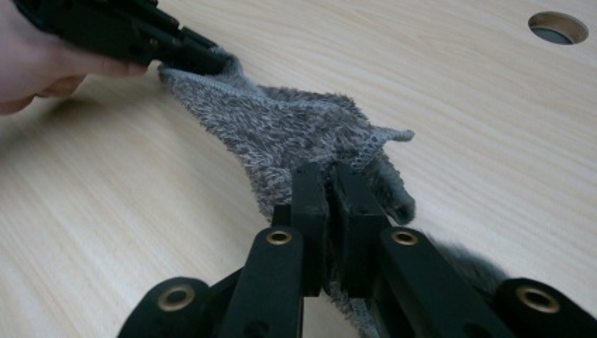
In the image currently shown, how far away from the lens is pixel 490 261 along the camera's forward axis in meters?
0.186

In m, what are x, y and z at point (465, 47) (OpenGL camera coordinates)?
(0.156, 0.113, -0.283)

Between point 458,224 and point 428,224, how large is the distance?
0.019m

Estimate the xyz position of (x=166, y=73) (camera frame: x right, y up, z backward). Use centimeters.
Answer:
(-9.8, 7.1, -22.8)

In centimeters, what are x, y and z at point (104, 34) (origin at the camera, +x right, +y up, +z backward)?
(-12.2, 8.5, -19.1)

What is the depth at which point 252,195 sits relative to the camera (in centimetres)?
21.6

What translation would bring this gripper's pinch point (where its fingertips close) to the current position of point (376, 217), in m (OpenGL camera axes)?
(0.011, -0.006, 0.035)

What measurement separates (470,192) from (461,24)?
18.6 centimetres

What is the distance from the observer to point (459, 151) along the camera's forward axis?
0.227m

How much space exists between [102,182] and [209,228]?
0.319ft

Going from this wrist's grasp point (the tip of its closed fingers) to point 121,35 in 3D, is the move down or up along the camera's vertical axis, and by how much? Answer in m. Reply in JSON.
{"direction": "up", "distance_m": 0.092}

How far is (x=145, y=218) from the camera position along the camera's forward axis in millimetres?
213

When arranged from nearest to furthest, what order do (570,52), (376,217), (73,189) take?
1. (376,217)
2. (73,189)
3. (570,52)

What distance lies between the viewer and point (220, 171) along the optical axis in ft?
0.747

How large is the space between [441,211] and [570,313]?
159mm

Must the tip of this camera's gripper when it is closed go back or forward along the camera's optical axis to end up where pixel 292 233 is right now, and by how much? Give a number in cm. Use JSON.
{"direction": "back", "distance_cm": 3.8}

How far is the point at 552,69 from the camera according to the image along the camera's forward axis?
0.863ft

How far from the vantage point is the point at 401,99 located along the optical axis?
0.255 meters

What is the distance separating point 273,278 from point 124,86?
0.289m

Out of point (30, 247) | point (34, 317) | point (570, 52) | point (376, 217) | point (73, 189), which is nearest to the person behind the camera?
point (376, 217)

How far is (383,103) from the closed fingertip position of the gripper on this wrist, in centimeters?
16.6

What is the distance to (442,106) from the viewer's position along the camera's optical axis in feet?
0.817

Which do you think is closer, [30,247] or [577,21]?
[30,247]

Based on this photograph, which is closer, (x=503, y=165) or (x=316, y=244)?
(x=316, y=244)

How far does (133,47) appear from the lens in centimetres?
20.3

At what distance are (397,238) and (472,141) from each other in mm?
194

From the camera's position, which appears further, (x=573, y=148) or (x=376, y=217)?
(x=573, y=148)
